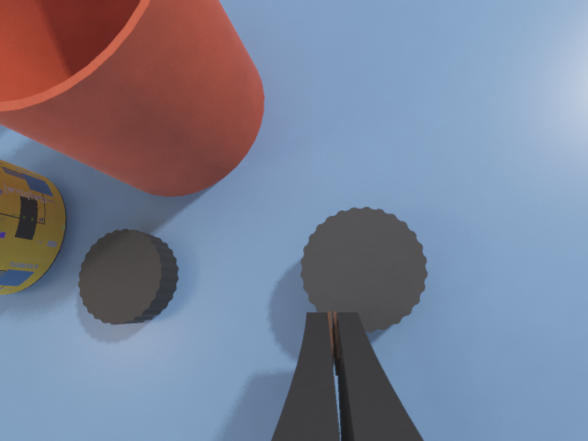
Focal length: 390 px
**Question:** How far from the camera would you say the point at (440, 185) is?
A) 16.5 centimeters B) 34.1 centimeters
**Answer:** A

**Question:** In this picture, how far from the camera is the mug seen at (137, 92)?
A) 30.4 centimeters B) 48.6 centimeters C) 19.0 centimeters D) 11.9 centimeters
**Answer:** D

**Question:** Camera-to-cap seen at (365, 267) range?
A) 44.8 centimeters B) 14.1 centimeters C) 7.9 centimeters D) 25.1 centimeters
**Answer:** B

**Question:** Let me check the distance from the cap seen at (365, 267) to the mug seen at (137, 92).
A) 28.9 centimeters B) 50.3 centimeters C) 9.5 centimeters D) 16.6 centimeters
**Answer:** C

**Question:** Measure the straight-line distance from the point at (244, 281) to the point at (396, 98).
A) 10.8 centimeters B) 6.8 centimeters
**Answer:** A

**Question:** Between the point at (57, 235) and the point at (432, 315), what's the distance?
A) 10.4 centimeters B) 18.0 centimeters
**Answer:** B

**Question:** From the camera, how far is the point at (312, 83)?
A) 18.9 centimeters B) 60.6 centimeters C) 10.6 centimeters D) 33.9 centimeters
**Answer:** A

